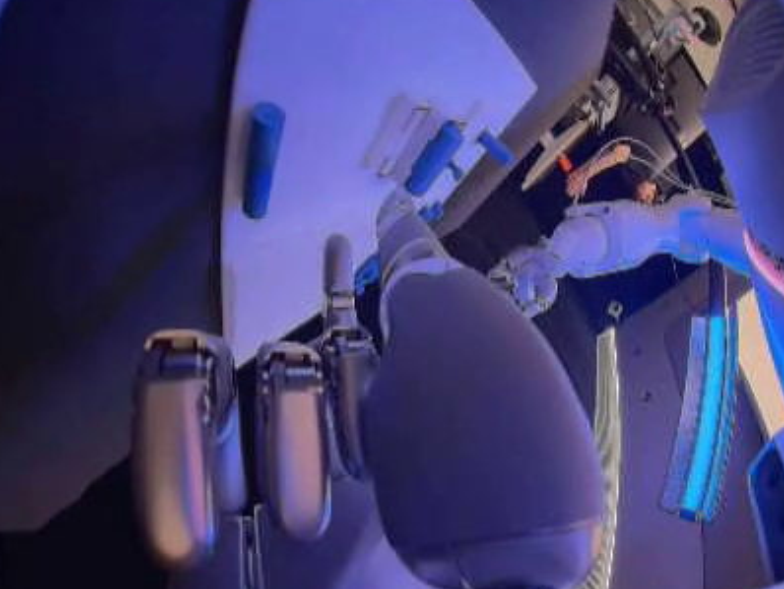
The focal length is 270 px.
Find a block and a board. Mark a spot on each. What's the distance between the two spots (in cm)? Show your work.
Block: pixel (262, 154), depth ≈ 10.6 cm
Board: pixel (347, 22), depth ≈ 8.8 cm
Gap in the image plane ≈ 5.9 cm
Depth gap = 10.6 − 8.8 = 1.8 cm
Distance = √(gap in the image plane² + depth gap²) = √(5.9² + 1.8²) = 6.2 cm
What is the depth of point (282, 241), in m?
0.192
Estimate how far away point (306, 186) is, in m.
0.164
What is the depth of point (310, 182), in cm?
16.3
